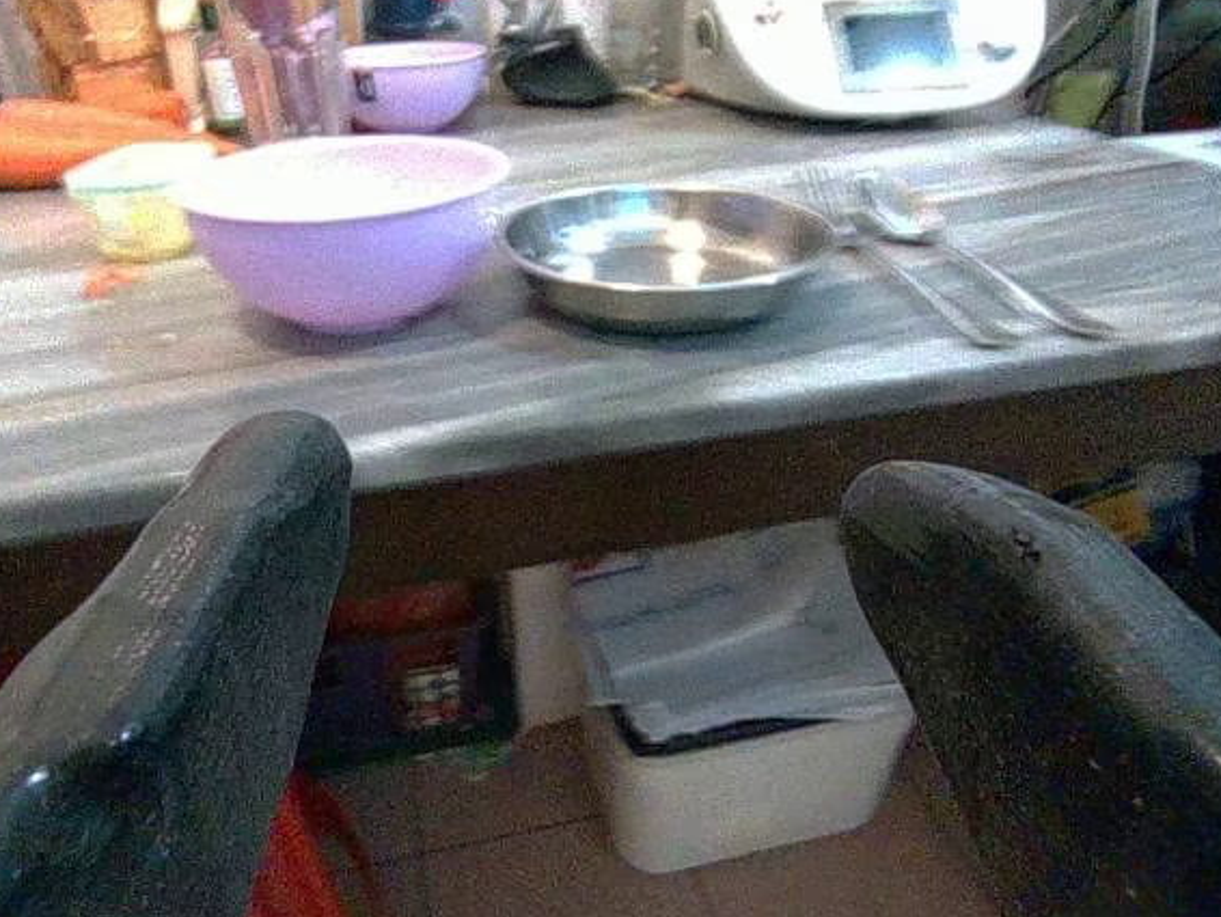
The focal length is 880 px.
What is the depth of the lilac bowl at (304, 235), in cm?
36.1
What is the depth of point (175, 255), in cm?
49.1
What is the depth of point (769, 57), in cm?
70.1
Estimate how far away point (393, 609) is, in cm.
98.1
